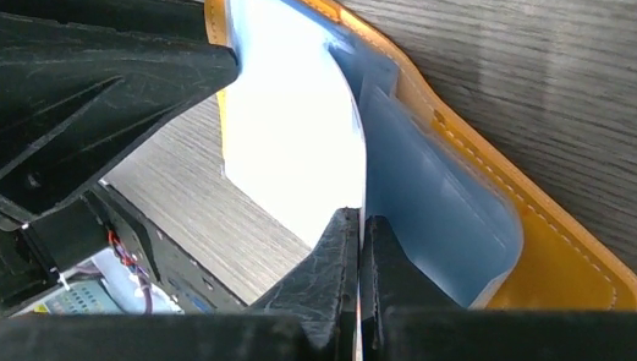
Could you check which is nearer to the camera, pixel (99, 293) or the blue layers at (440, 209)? blue layers at (440, 209)
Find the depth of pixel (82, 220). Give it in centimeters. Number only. 52.2
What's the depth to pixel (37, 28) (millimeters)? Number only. 146
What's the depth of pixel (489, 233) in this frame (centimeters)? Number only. 12.1
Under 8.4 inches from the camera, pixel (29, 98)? Yes
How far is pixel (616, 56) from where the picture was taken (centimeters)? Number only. 9.2
